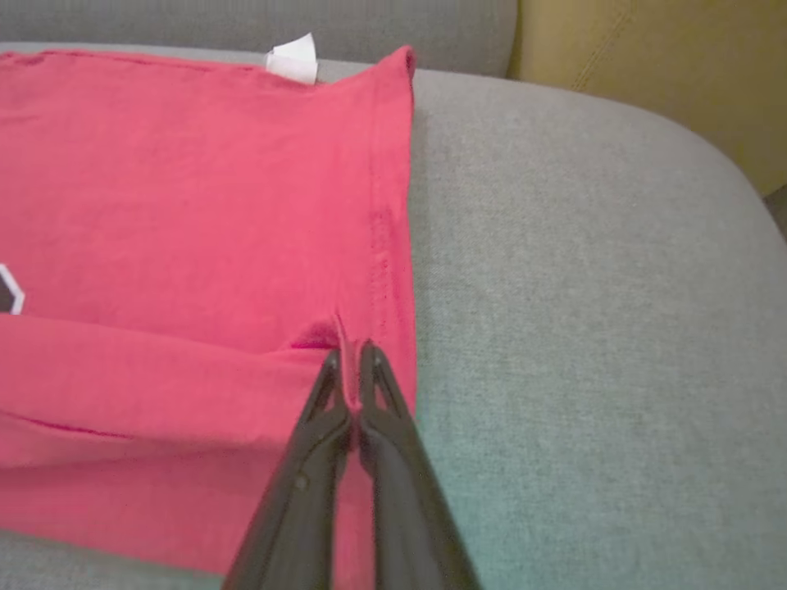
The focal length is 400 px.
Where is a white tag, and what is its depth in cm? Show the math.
Location: (293, 56)
Edge pixels: (265, 66), (315, 58)
Span in pixels = √((315 - 265)² + (66 - 58)²) = 51 px
True span ≈ 2.7 cm
Depth = focal length · true span / span in pixels = 400 · 2.7 / 51 = 21.2 cm
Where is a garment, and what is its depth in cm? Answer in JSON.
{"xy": [129, 215], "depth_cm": 15.9}
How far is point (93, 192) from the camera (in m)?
0.163
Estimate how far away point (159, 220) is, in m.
0.160
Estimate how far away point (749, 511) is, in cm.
15.3
